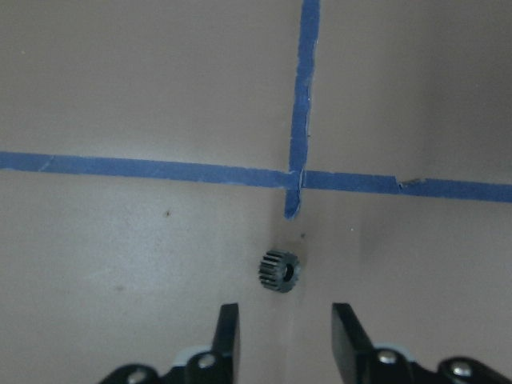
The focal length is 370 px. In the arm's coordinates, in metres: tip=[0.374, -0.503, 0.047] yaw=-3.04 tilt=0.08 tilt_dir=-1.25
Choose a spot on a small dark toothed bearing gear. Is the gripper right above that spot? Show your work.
Small dark toothed bearing gear: at (280, 267)
Going straight down, the gripper lands at: (280, 294)
Gap right in the picture ≈ 0.000 m
Gap up in the picture ≈ 0.015 m
Picture right, in the arm's axes = (cos(yaw), sin(yaw)) = (cos(-3.04), sin(-3.04)) = (-0.995, -0.101)
Picture up, in the arm's axes = (-sin(yaw), cos(yaw)) = (0.101, -0.995)
Move = gap right * picture right + gap up * picture up = 0.000 * (-0.995, -0.101) + 0.015 * (0.101, -0.995) = (0.002, -0.015) m
Target = tip + move = (0.374, -0.503) + (0.002, -0.015) = (0.376, -0.518) m
Distance to move = sqrt(0.002^2 + (-0.015)^2) = 0.015 m
Lined up (within 0.02 m)? 0.015 < 0.02, so yes
